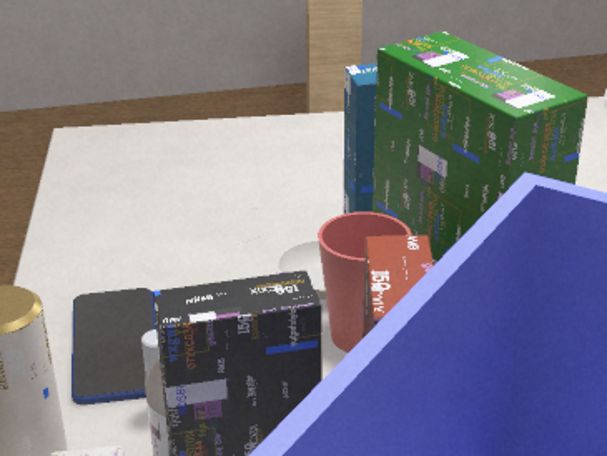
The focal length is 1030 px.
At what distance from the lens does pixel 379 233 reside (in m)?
0.824

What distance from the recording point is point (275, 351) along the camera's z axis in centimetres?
59.7

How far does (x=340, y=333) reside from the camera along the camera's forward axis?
816 millimetres

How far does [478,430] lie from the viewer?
2.088 feet

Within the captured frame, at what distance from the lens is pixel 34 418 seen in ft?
2.199

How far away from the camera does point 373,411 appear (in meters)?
0.480

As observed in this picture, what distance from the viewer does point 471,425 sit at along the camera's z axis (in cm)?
62.1

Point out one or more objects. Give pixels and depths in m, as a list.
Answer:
- box (231, 371): 0.597 m
- can (14, 380): 0.649 m
- phone (110, 345): 0.819 m
